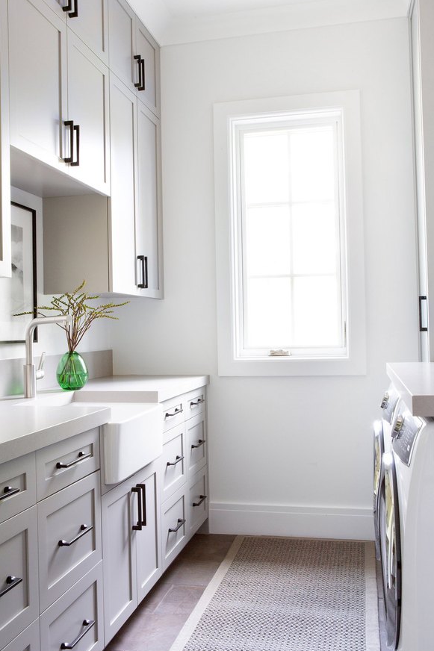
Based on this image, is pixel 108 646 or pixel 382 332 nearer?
pixel 108 646

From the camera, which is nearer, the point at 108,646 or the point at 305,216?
the point at 108,646

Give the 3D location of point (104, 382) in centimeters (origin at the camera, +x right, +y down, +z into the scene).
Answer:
(-55, 28, 287)

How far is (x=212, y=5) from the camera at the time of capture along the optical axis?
9.95 ft

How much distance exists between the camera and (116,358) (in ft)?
10.9

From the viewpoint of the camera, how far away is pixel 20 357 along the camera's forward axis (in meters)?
2.36

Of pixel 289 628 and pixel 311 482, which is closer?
pixel 289 628

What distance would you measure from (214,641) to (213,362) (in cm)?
144

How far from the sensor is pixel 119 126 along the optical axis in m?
2.65

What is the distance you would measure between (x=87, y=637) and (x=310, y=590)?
1061 mm

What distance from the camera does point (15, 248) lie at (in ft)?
7.72

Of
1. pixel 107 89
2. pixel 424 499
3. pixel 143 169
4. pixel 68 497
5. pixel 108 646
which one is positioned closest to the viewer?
pixel 424 499

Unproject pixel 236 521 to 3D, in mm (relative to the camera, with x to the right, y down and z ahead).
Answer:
(103, 1041, 3137)

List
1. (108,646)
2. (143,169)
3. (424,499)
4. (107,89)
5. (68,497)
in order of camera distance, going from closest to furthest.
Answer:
(424,499), (68,497), (108,646), (107,89), (143,169)

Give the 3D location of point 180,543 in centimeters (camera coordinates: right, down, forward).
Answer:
(-16, 98, 266)

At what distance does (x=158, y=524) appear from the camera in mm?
2367

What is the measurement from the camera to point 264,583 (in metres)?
2.53

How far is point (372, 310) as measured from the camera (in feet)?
9.77

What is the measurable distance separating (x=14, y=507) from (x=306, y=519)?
6.60 feet

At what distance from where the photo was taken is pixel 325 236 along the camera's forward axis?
3157 millimetres

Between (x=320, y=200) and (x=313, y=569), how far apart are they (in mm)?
1847

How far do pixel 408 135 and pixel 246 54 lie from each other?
0.97m

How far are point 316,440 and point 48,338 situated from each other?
4.70 feet
